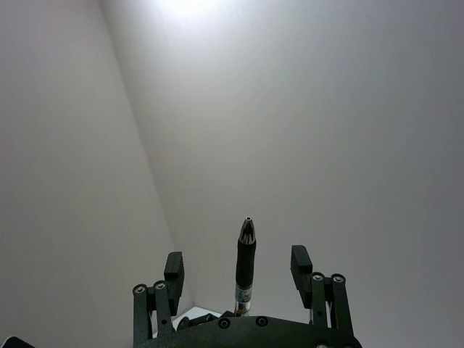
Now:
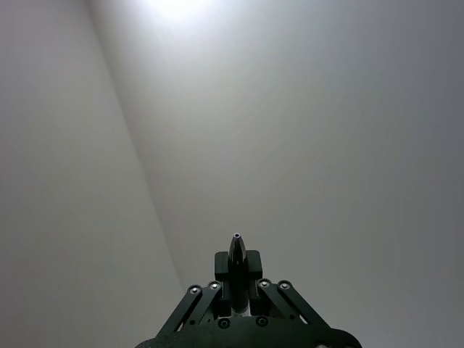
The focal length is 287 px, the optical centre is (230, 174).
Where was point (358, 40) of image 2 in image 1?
[363, 39]
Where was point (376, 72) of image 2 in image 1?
[379, 71]
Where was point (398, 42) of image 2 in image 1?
[402, 42]
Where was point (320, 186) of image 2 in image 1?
[321, 180]
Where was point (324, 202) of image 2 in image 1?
[324, 196]
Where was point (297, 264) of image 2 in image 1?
hidden
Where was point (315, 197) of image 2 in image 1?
[316, 191]
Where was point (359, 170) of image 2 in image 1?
[359, 166]
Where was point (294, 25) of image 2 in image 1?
[302, 22]
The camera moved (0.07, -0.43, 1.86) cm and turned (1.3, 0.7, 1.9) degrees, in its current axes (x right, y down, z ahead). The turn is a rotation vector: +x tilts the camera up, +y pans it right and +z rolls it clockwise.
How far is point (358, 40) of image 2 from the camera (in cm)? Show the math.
In image 1: (363, 39)
Lens distortion: small
Without the rotation = (363, 39) rotated by (-1.3, -0.7, -1.9) degrees = (353, 43)
Disparity in x = 353 − 358 = -5 px, too small to triangulate
Estimated depth ≈ 43.8 cm
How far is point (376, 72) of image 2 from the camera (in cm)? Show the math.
In image 1: (379, 71)
Lens distortion: small
Without the rotation = (379, 71) rotated by (-1.3, -0.7, -1.9) degrees = (370, 74)
Disparity in x = 370 − 376 = -6 px, too small to triangulate
Estimated depth ≈ 43.3 cm
